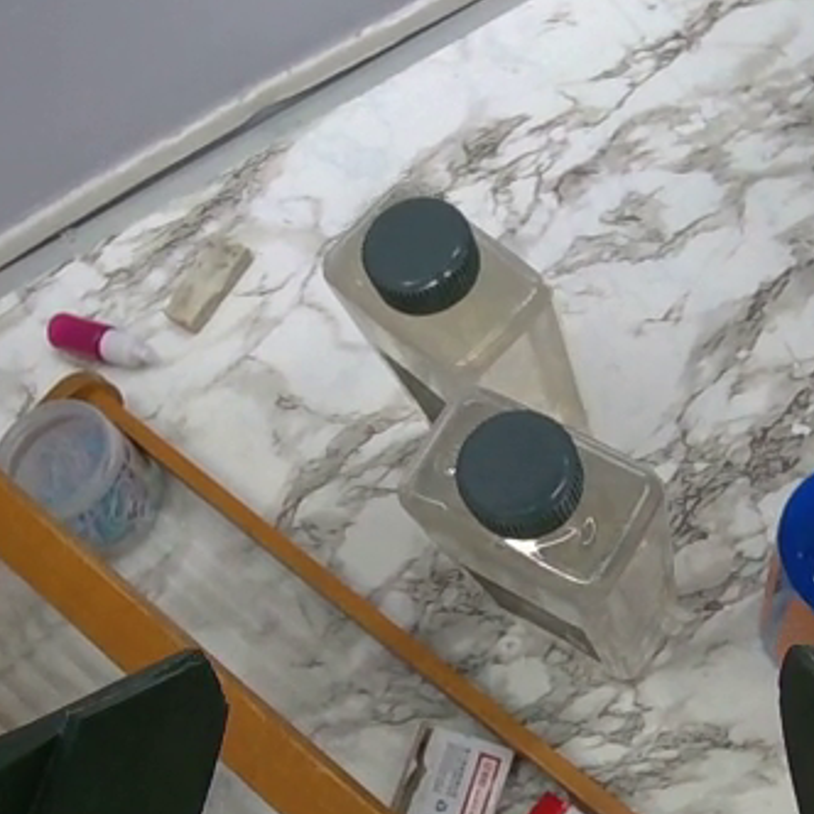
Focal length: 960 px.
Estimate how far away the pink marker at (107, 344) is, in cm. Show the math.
Physical span ≈ 6.3 cm
Endpoints: (46, 329), (158, 357)
Apparent span = √((158 - 46)² + (357 - 329)²) = 115 px
Distance from the camera = focal length · physical span / apparent span = 960 · 6.3 / 115 = 52.6 cm
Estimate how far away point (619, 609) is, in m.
0.306
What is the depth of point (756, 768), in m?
0.408
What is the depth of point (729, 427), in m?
0.453
